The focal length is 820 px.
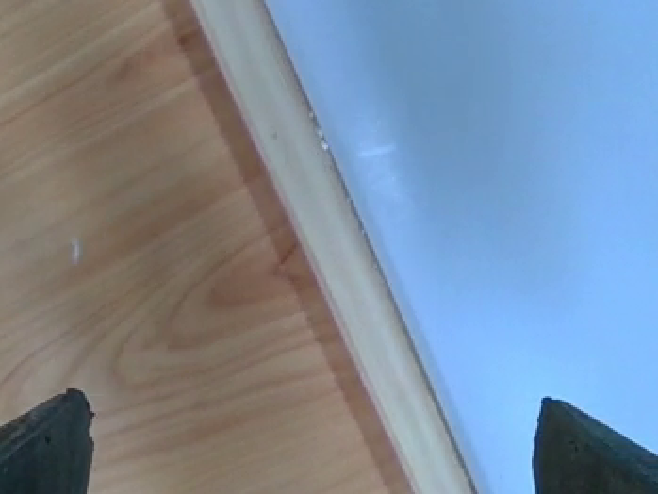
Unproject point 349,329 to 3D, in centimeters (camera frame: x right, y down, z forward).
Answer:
(0.6, 2.2, 22.0)

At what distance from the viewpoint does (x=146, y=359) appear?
232 millimetres

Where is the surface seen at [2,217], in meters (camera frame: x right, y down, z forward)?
(-0.089, -0.008, 0.221)

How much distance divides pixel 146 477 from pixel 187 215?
0.259 feet

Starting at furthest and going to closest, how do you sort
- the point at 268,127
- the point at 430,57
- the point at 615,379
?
1. the point at 615,379
2. the point at 430,57
3. the point at 268,127

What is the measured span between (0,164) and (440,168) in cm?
12.1

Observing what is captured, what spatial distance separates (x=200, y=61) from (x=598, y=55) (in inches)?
4.44

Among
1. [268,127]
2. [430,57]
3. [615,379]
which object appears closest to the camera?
[268,127]

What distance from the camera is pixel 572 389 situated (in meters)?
0.252

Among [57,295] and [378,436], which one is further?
[378,436]

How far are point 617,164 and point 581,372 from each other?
0.209 feet

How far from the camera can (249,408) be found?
0.239 m

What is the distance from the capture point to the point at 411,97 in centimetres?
23.2

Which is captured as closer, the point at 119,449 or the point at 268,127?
the point at 268,127

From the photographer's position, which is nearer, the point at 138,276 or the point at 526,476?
the point at 138,276

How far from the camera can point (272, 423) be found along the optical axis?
0.240 meters

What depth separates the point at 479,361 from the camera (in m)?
0.245

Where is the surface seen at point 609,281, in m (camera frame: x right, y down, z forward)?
(0.086, 0.011, 0.249)

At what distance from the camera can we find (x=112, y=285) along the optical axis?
0.748ft

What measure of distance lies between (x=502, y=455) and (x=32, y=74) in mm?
175

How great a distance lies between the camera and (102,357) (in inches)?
9.06

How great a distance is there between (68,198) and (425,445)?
0.396ft

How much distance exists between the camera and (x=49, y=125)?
22.0cm
